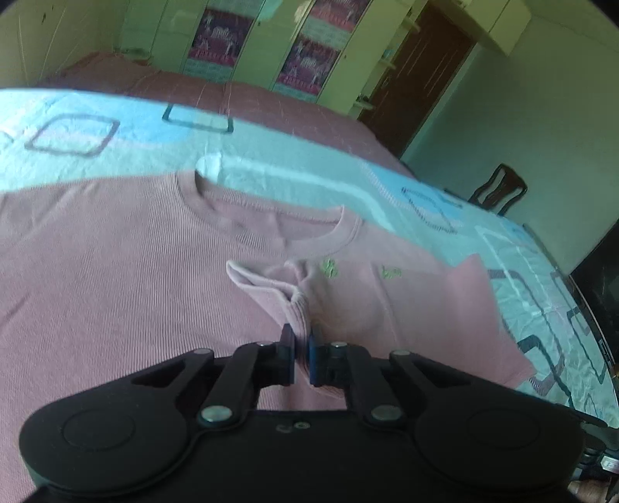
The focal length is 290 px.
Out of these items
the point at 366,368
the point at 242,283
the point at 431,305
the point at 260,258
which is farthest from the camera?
the point at 431,305

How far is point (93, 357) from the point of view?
11.7 centimetres

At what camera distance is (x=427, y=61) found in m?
2.368

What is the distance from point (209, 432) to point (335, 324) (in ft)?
0.483

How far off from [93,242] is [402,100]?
3380 mm

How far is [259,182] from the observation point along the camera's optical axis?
1.014ft

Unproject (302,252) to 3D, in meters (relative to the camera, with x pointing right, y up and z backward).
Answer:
(-0.001, 0.010, -0.253)

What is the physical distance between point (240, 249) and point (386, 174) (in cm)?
39.4

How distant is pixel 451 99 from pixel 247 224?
141.49 inches

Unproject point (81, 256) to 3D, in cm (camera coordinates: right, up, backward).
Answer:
(-14.8, 0.5, -15.1)

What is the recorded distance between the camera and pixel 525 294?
471mm

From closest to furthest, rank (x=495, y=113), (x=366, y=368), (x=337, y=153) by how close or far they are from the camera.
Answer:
(x=366, y=368) < (x=337, y=153) < (x=495, y=113)

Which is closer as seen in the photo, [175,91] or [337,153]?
[337,153]

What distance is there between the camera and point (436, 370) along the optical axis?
8.1 cm

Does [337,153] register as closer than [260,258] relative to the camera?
No

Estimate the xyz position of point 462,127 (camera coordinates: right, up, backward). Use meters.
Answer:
(1.761, 1.508, -2.582)

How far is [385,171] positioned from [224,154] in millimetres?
334

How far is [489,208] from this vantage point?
2.213m

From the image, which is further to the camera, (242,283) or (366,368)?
(242,283)

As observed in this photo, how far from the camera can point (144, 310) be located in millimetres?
152

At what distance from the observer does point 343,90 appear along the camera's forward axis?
7.035 feet

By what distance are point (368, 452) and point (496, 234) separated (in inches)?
30.30

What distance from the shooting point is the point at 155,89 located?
108.1 cm
